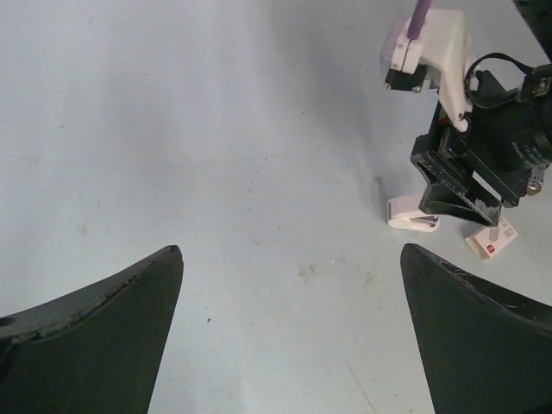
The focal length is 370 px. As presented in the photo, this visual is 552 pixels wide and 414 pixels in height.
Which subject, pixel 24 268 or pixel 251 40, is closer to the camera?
pixel 24 268

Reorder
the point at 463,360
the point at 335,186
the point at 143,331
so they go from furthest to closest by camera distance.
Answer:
the point at 335,186 → the point at 143,331 → the point at 463,360

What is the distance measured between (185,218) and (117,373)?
0.30m

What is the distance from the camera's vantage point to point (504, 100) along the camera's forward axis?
24.0 cm

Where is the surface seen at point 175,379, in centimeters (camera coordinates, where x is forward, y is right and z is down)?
(33.4, -8.9, 15.4)

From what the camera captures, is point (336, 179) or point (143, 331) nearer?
point (143, 331)

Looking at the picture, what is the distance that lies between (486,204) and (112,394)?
28.4 centimetres

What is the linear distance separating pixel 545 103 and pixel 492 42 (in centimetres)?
45.8

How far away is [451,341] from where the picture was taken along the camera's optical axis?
99 millimetres

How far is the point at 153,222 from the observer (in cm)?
39.1

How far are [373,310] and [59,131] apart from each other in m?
0.39

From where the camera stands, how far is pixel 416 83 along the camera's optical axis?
233mm

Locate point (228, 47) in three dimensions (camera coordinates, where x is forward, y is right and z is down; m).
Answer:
(0.503, -0.063, -0.216)

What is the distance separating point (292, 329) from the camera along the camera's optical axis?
36.2cm

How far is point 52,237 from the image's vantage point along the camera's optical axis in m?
0.37

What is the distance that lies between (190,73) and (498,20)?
1.727 feet

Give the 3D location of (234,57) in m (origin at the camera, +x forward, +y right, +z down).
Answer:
(0.497, -0.055, -0.200)

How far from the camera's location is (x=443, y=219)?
434mm

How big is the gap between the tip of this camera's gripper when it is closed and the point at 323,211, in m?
0.27

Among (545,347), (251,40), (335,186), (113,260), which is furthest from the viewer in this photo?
(251,40)

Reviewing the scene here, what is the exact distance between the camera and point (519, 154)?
0.24m

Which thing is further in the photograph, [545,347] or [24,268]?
[24,268]

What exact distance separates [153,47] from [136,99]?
0.09 m

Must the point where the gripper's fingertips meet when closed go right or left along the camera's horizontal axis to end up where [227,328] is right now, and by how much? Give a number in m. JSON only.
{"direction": "left", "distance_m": 0.052}

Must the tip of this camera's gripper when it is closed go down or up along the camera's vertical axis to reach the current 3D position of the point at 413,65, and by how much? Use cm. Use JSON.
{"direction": "up", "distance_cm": 10.5}

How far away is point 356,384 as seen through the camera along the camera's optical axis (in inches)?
13.71

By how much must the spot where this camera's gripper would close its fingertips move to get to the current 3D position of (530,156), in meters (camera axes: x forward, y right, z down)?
(0.085, 0.163, -0.052)
